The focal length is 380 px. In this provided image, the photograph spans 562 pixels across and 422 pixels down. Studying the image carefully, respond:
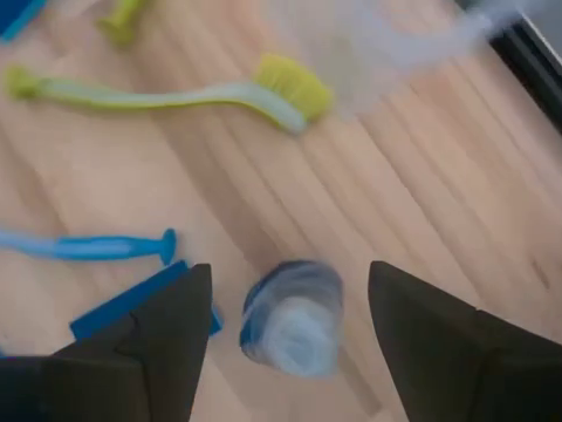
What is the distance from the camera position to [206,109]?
31.9cm

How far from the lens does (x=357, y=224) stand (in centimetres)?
31.5

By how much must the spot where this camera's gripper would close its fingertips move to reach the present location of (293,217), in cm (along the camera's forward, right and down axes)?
(20.4, 0.6, -1.4)

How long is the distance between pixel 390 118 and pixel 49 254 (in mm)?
297

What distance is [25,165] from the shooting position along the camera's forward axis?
309 mm

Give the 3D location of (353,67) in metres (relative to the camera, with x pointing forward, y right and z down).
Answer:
(0.327, 0.061, -0.122)

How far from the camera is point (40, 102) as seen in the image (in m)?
0.314

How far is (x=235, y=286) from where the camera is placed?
0.306m

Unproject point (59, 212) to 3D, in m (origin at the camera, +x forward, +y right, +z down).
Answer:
(0.306, -0.187, 0.001)

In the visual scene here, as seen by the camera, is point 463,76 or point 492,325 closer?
point 492,325

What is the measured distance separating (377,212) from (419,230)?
0.121 feet

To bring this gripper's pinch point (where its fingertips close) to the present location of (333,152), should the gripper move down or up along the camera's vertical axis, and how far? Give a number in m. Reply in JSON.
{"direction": "up", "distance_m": 0.067}

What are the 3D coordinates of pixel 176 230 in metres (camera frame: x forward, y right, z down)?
(0.309, -0.087, 0.016)

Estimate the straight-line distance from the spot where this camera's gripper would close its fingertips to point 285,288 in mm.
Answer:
84

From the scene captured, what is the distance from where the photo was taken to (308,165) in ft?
1.044

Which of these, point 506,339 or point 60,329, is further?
point 60,329

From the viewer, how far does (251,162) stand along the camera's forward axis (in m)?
0.317

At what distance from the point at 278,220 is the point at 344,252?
6.0 centimetres

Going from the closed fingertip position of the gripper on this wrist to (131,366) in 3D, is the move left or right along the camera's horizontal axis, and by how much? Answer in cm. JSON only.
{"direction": "left", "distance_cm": 2.5}

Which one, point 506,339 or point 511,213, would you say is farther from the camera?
point 511,213

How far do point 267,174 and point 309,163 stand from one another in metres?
0.036

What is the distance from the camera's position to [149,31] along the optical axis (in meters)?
0.324

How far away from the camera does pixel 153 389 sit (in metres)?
0.060

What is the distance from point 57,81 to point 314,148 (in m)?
0.217

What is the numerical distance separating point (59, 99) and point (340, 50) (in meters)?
0.246
